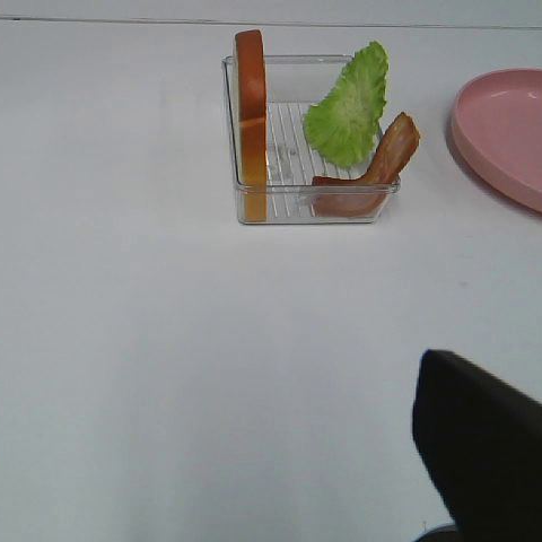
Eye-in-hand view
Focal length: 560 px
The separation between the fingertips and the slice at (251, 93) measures 12.7 inches.
